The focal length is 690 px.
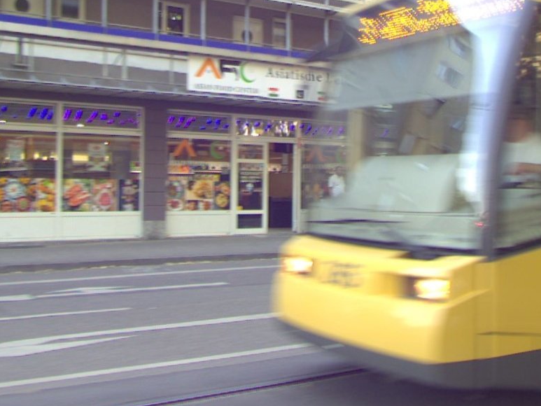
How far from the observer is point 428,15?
517 centimetres

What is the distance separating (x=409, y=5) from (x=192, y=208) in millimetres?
11900

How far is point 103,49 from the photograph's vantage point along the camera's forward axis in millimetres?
14901

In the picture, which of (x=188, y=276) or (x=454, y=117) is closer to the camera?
(x=454, y=117)

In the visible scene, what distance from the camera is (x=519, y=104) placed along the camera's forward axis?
4.21 m

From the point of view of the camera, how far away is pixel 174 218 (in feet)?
54.1

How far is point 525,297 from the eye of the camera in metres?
4.19

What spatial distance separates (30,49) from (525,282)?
12.6 meters

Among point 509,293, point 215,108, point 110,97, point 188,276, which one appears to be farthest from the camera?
point 215,108

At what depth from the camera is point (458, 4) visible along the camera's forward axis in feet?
16.4

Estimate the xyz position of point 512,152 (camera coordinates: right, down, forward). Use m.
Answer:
(1.46, -0.30, 4.29)

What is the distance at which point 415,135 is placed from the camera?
21.8 ft

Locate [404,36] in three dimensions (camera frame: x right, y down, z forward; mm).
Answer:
(1048, -1269, 5487)

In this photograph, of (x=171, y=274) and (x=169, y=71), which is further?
(x=169, y=71)

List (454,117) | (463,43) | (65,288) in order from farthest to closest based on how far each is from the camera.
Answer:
(65,288), (454,117), (463,43)

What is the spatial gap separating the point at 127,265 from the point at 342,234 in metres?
8.47

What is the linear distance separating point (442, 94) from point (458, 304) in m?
1.45

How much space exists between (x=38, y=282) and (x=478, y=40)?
8.50 meters

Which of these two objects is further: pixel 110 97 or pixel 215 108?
pixel 215 108

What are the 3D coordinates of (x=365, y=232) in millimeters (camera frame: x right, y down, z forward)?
(703, 204, 5236)

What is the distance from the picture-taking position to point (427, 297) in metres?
4.46

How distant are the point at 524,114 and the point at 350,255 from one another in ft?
5.08

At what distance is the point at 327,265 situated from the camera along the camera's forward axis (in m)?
5.41
